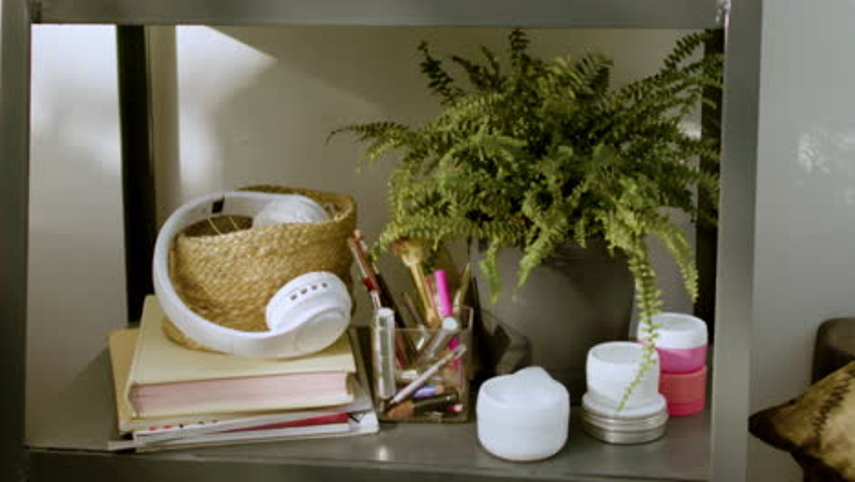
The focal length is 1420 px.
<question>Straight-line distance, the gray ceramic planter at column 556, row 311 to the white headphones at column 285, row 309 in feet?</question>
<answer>0.8</answer>
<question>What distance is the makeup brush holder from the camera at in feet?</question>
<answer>4.4</answer>
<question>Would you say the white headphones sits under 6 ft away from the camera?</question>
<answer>Yes.</answer>
